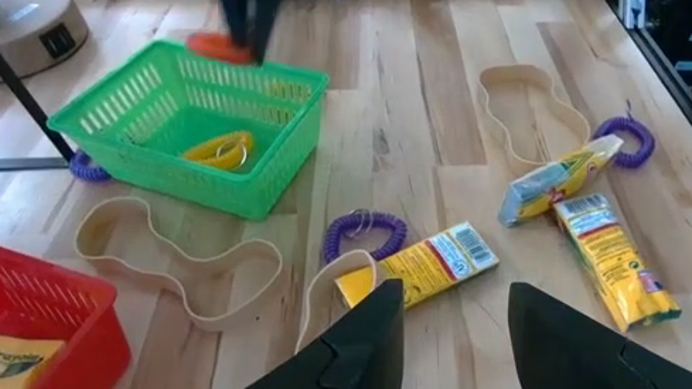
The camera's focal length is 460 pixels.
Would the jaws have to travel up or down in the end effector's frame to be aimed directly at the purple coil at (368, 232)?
down
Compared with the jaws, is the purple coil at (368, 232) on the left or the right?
left
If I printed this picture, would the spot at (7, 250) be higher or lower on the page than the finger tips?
higher
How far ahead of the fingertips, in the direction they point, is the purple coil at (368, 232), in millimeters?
194
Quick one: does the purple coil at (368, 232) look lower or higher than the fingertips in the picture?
higher
